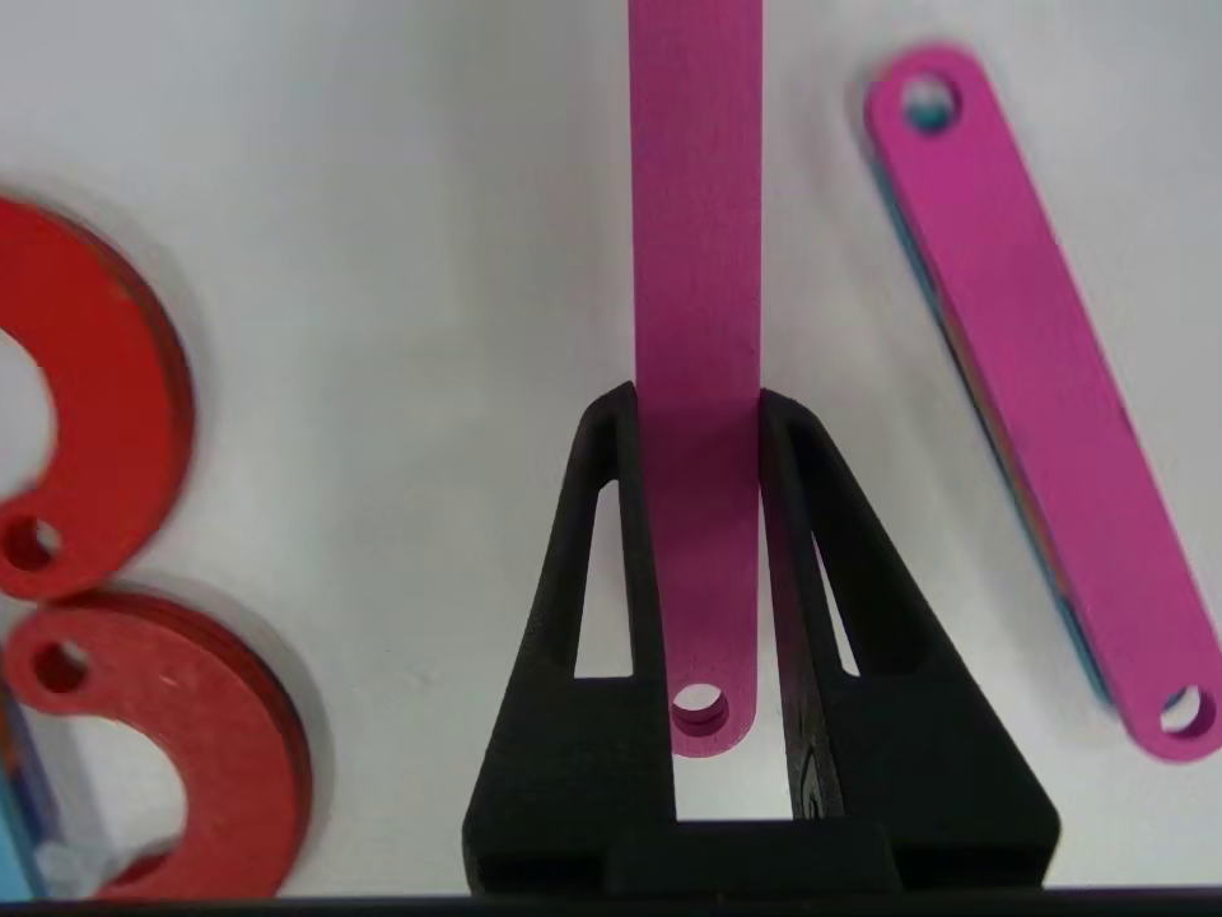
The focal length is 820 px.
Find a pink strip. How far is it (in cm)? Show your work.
Location: (695, 36)
Edges: (637, 378), (759, 378)
Span in pixels = 759 − 637 = 122 px
Real span ≈ 1.7 cm
Distance = focal length × real span ÷ span in pixels = 820 × 1.7 ÷ 122 = 11.4 cm
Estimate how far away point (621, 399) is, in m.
0.119
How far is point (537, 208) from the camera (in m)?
0.141
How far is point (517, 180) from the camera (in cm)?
14.0
